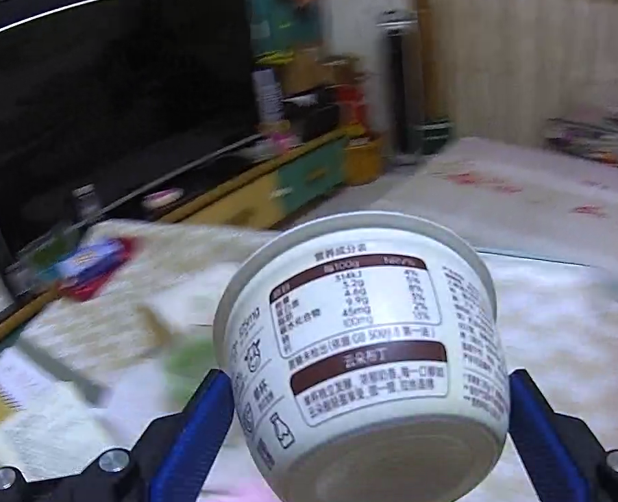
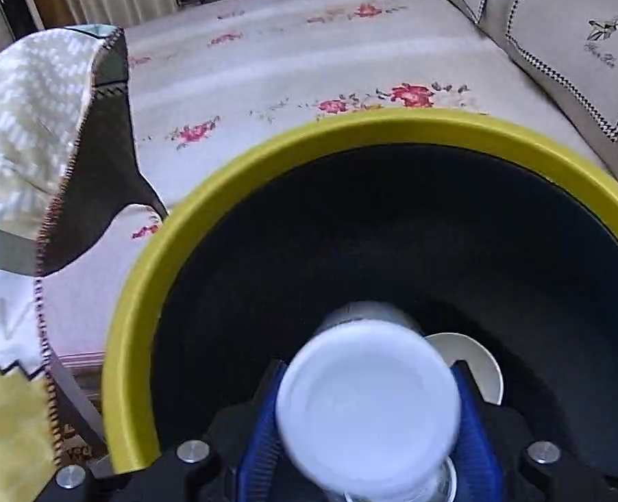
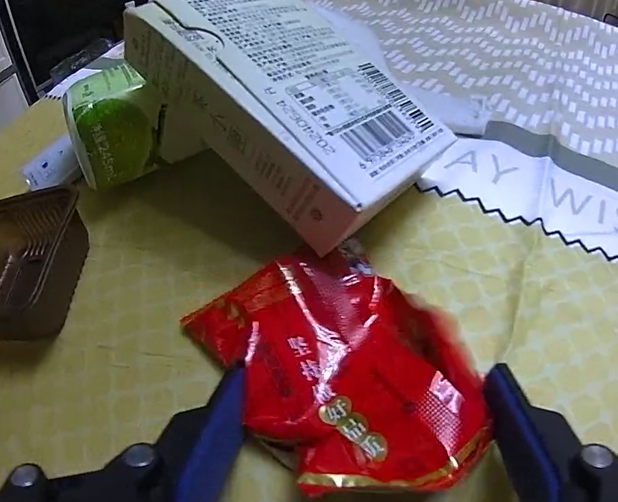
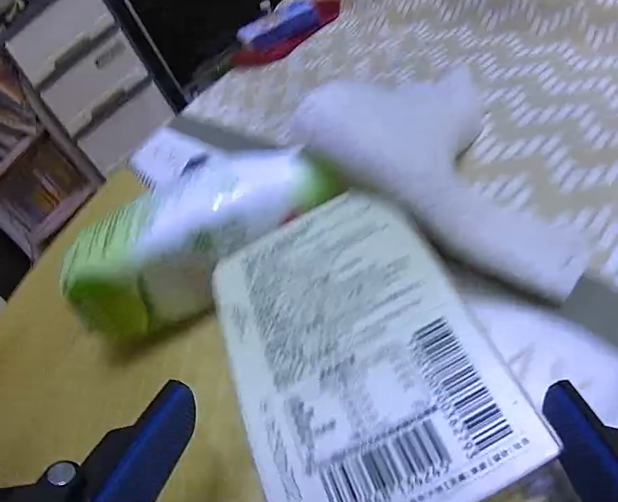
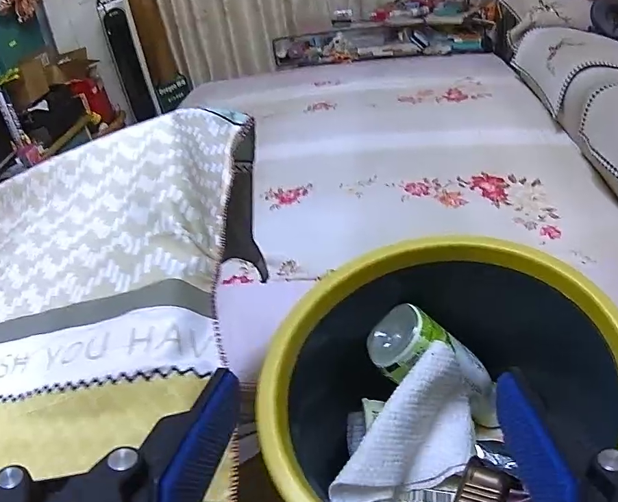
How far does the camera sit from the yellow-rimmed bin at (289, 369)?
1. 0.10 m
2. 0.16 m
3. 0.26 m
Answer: 3
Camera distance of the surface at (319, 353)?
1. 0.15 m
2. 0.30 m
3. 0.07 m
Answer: 2
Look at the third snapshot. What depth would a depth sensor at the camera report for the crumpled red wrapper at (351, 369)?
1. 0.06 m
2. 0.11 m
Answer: 2
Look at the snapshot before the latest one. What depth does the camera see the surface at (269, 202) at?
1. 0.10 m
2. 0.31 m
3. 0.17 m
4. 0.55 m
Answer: 3
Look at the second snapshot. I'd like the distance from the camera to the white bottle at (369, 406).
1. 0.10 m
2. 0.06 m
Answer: 1
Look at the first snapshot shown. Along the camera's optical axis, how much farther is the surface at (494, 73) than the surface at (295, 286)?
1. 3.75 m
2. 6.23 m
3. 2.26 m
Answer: 3
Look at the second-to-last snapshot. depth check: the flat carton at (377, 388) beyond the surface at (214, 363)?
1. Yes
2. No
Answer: 2
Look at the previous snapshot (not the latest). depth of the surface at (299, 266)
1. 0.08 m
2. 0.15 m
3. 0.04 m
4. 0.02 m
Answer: 2
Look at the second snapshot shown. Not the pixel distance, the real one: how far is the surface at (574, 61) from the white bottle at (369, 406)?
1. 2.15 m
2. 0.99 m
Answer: 2
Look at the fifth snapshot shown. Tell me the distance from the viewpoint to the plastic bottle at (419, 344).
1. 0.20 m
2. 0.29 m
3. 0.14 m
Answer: 2
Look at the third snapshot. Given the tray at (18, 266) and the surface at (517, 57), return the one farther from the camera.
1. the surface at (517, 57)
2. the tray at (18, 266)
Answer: 1
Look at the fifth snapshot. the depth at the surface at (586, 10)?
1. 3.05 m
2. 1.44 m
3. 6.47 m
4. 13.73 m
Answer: 2
